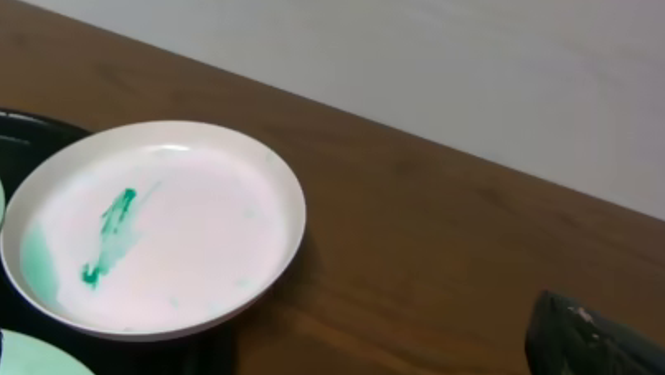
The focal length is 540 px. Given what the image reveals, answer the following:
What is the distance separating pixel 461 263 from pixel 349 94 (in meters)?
0.243

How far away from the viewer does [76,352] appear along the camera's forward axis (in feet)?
0.865

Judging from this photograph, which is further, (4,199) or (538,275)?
(538,275)

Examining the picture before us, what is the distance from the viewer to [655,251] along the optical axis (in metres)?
0.549

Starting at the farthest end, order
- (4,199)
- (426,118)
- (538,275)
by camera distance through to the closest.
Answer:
(426,118) → (538,275) → (4,199)

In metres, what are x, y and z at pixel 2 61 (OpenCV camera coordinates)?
(-0.330, -0.125, 0.486)

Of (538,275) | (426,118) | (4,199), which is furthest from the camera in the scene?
(426,118)

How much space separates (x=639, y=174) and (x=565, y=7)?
7.55 inches

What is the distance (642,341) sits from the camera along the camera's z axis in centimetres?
8.3

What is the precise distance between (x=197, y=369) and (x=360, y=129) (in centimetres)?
36.7

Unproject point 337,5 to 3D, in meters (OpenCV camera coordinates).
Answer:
(0.005, -0.192, 0.559)

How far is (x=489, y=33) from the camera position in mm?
548

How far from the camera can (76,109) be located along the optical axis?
1.500ft

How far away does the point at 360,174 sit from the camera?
0.509 metres

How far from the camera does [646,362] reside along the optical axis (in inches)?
3.04

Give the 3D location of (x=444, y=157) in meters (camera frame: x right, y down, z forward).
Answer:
(0.116, -0.033, 0.590)

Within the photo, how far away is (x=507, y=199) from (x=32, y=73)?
483 mm

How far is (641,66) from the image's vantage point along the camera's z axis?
0.541m

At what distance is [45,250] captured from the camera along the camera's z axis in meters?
0.300

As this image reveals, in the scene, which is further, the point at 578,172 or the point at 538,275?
the point at 578,172

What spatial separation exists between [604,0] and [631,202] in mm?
215

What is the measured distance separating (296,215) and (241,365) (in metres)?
0.096

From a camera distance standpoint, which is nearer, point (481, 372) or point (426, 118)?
point (481, 372)
